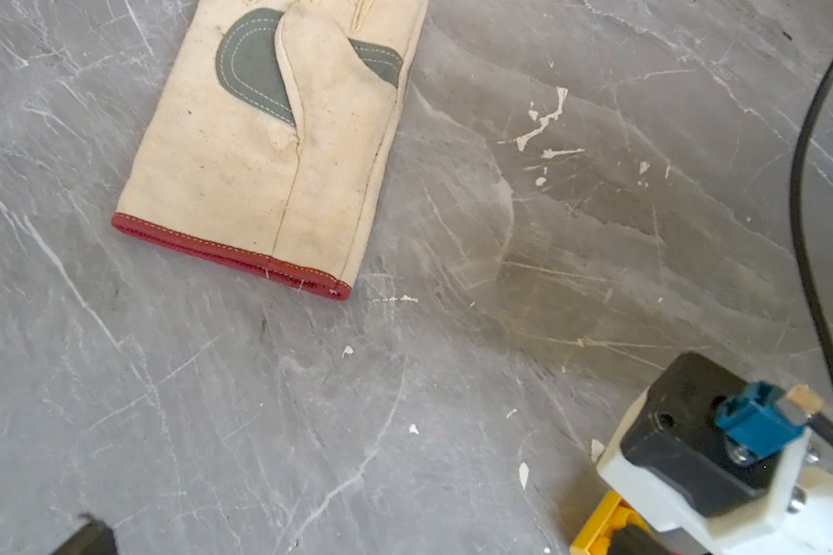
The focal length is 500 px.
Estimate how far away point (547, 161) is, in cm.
32.0
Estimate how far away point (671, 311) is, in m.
0.298
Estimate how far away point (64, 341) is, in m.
0.245
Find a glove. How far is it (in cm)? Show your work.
Pixel: (256, 176)
Edge pixels: (179, 52), (397, 120)
Size in the image = √((397 − 179)² + (120 − 52)²) = 228 px
Actual size ≈ 13.2 cm
Distance from the camera = focal length × actual size ÷ size in the image = 500 × 13.2 ÷ 228 = 28.9 cm
